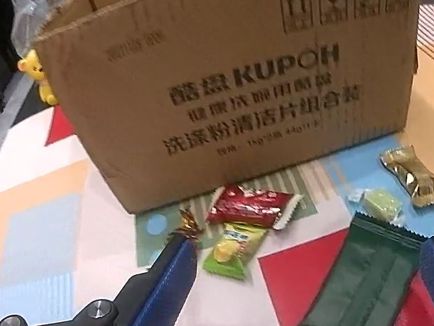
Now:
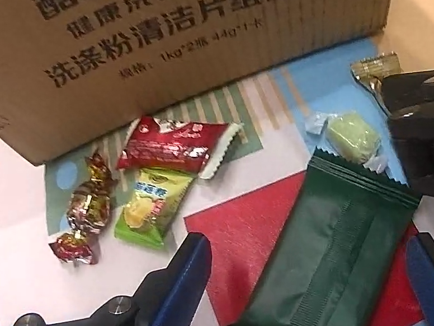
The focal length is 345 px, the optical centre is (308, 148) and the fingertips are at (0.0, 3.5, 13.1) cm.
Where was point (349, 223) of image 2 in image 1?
[379, 261]
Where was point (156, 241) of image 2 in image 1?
[240, 271]
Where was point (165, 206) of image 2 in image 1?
[247, 247]
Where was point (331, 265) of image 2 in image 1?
[366, 289]
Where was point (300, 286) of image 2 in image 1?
[344, 302]
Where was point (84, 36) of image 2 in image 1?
[198, 121]
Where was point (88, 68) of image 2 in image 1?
[195, 143]
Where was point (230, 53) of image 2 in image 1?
[295, 144]
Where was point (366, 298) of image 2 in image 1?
[392, 310]
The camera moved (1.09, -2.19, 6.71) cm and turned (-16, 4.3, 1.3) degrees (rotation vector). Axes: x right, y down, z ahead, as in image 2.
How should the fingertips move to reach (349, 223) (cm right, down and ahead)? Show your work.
In image 1: (379, 261)
Lens distortion: too large to triangulate
Depth by eye ≈ 13.9 cm
Right of the camera = (x − centre x) × depth / focal length = (349 − 308) × 13.9 / 345 = 1.7 cm
Down from the camera = (y − centre y) × depth / focal length = (223 − 148) × 13.9 / 345 = 3.0 cm
From the fingertips = (right, down, depth) − fingertips = (1.7, 3.0, 13.9) − (0.0, 3.5, 13.1) = (1.7, -0.5, 0.8) cm
Between the fingers? maybe
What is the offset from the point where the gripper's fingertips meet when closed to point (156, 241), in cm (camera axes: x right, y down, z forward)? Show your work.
In image 1: (240, 271)
Lens distortion: significant, but it mostly cancels in the depth
Without the rotation = (240, 271) rotated by (16, -4.3, -1.3) degrees = (219, 173)
Shift in y = 173 − 241 = -68 px
Pixels from centre = 173 − 148 = 25 px
Depth = (focal length × move down − pixels from centre × move ahead) / shift = (345 × (-2.19) − 25 × 6.71) / (-68) = (-755.55 − 167.75) / (-68) = -923.3 / (-68) = 13.6 cm
Right of the camera ≈ -6.6 cm
Down from the camera ≈ 4.0 cm
From the fingertips = (right, down, depth) − fingertips = (-6.6, 4.0, 13.6) − (0.0, 3.5, 13.1) = (-6.6, 0.5, 0.5) cm
Between the fingers? no
